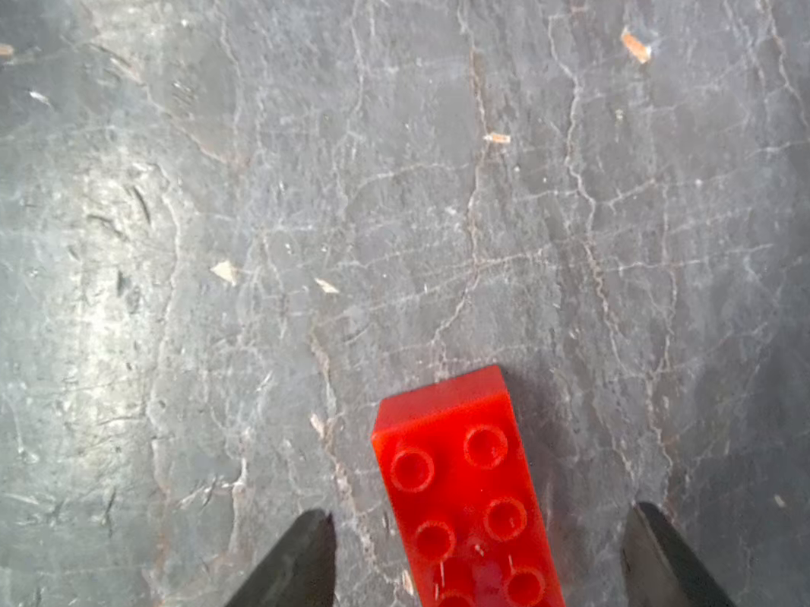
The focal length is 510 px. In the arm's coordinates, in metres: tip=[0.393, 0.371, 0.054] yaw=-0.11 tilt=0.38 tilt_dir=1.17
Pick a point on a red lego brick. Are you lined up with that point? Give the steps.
Red lego brick: at (449, 444)
Spot straight below the gripper: (470, 500)
Offset right in the image ≈ -0.004 m
Offset up in the image ≈ 0.013 m
Image right, in the arm's axes = (cos(yaw), sin(yaw)) = (cos(-0.11), sin(-0.11)) = (0.994, -0.110)
Image up, in the arm's axes = (-sin(yaw), cos(yaw)) = (0.110, 0.994)
Move = offset right · image right + offset up · image up = -0.004 · (0.994, -0.110) + 0.013 · (0.110, 0.994) = (-0.003, 0.013) m
Goal = tip + move = (0.393, 0.371) + (-0.003, 0.013) = (0.390, 0.384) m
Distance to move = √((-0.003)² + 0.013²) = 0.013 m
Lined up (within 0.02 m)? 0.013 < 0.02, so yes
